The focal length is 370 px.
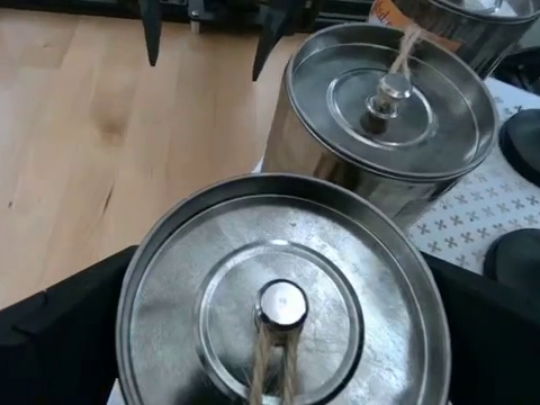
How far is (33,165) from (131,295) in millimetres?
334

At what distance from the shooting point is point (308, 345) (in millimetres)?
80

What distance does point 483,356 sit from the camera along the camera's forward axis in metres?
0.078

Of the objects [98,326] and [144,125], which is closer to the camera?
[98,326]

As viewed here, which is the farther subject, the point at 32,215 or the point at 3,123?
the point at 3,123

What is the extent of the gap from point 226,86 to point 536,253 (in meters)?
0.346

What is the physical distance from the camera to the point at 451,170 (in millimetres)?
125

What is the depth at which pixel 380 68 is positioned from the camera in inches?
5.66

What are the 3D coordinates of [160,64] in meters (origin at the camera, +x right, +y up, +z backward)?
(-0.135, 0.169, -0.438)

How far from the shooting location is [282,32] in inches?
12.38

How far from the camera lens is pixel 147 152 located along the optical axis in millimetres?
370

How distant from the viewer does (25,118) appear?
1.207ft

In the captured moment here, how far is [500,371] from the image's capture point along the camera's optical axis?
7.4cm

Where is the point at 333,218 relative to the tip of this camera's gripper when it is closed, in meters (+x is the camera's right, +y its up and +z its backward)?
(0.015, 0.014, 0.012)

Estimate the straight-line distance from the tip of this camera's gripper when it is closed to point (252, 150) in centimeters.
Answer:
29.2

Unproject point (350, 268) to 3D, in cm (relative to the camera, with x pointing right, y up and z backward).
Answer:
(2.0, -1.6, -9.2)

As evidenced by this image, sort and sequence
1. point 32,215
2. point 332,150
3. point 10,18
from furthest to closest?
point 10,18 > point 32,215 > point 332,150

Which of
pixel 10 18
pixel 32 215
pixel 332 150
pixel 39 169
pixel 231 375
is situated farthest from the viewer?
pixel 10 18

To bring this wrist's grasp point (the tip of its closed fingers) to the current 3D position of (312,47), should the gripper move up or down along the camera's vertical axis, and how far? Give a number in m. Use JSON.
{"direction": "up", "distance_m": 0.078}

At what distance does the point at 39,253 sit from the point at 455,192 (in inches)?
12.65

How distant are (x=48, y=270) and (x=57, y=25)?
33.8 cm

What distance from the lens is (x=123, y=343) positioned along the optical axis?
0.076 metres

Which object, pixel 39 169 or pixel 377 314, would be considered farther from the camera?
pixel 39 169

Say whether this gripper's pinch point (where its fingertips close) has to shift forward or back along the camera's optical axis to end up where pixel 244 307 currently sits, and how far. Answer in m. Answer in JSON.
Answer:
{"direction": "back", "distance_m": 0.027}

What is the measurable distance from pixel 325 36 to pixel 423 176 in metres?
0.067

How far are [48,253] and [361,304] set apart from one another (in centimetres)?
30.2

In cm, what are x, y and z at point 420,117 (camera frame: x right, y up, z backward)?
(5.4, 3.1, -13.5)
